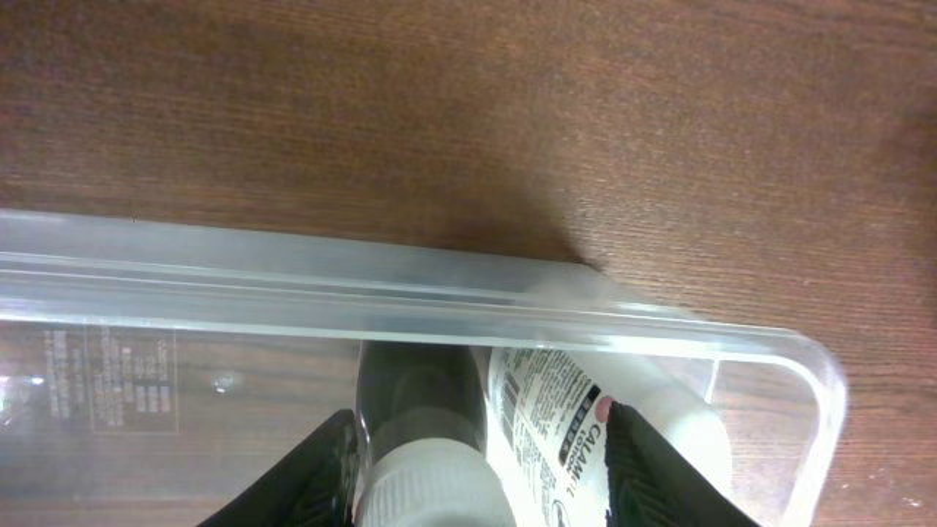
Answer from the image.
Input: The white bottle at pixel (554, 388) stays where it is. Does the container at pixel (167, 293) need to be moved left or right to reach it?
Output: Right
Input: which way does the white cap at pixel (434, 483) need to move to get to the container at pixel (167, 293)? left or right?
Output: Left
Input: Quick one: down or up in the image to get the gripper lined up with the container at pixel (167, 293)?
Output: Up
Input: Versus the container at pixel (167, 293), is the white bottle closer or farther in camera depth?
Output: Farther
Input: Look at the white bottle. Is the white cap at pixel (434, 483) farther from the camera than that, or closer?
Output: Closer
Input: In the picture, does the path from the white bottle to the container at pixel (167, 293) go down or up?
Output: Up
